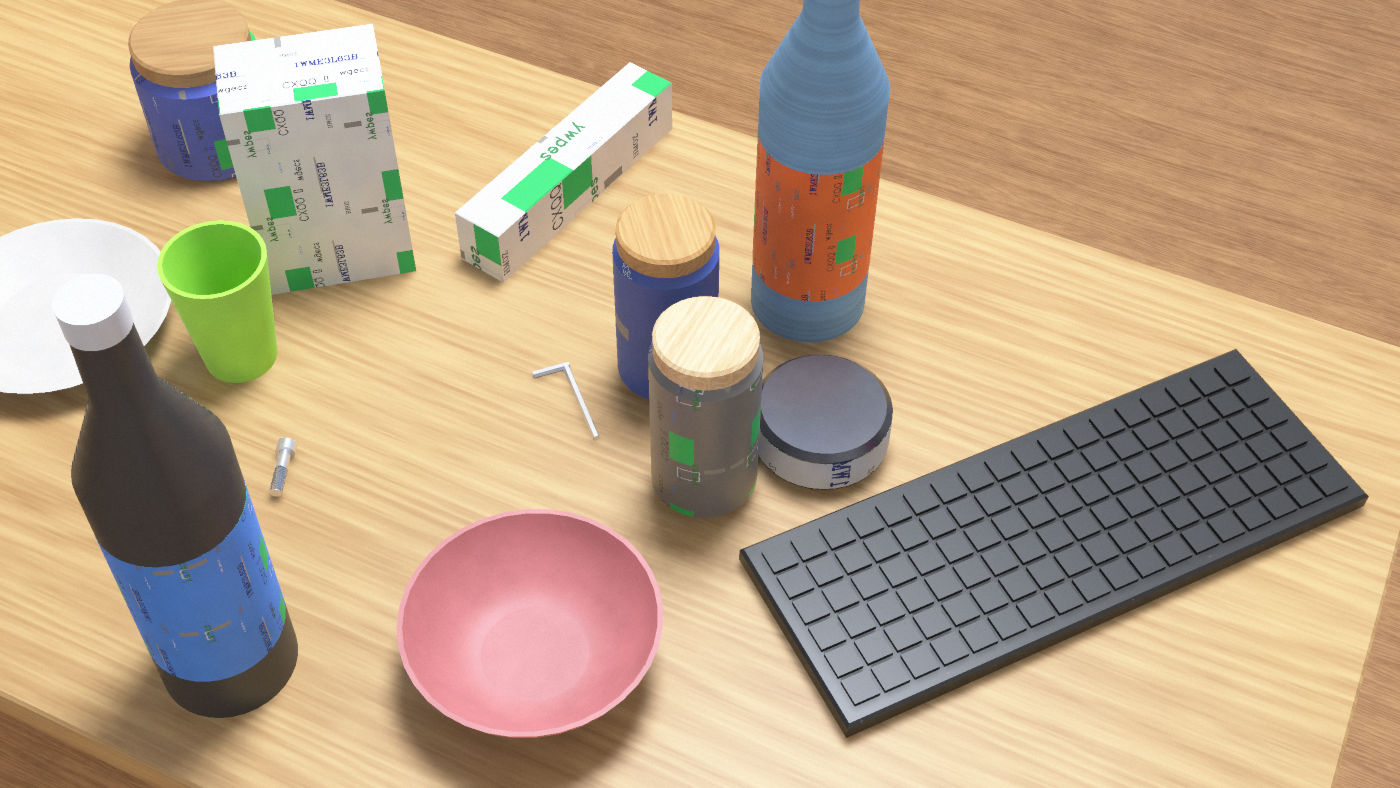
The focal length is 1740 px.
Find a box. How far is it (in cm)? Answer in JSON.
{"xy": [315, 156], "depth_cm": 107.3}
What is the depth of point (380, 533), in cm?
103.5
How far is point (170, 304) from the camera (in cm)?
115.0
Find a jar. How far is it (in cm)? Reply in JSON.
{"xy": [185, 83], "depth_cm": 115.2}
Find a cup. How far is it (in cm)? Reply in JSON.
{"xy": [232, 315], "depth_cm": 105.1}
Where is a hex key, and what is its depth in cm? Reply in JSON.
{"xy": [575, 392], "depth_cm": 109.9}
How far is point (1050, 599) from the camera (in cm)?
98.9
